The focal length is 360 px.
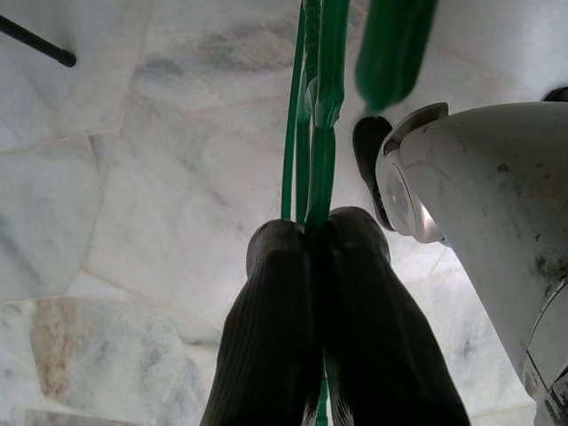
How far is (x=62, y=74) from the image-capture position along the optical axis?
2.100 ft

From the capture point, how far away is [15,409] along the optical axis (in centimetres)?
89.4

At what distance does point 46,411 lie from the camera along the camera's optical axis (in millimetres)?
881

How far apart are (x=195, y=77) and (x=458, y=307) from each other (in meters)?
0.615

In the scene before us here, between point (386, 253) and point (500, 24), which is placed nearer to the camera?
point (386, 253)

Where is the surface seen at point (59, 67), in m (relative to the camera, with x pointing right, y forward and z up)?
(-0.408, 0.637, 0.262)

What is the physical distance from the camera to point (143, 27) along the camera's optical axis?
0.601m

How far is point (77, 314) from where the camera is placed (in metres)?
0.783

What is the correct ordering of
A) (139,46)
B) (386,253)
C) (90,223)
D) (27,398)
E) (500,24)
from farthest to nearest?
(27,398), (90,223), (139,46), (500,24), (386,253)

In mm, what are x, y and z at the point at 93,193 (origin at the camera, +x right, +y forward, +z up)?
(-379, 696, 40)

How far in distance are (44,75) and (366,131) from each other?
0.581 m

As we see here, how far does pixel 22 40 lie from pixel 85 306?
520 millimetres

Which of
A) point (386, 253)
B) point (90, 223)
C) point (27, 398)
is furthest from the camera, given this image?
point (27, 398)

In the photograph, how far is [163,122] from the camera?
63.8cm

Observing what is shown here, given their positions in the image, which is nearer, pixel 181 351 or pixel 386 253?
pixel 386 253

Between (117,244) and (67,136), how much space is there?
0.735ft

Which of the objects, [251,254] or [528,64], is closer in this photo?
[251,254]

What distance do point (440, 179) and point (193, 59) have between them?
532 millimetres

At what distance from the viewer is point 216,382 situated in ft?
0.202

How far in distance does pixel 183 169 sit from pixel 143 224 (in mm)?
142

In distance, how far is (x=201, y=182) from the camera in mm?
656

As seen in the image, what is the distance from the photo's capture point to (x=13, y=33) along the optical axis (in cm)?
51.3

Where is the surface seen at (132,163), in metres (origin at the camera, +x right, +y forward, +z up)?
(-0.290, 0.667, 0.093)
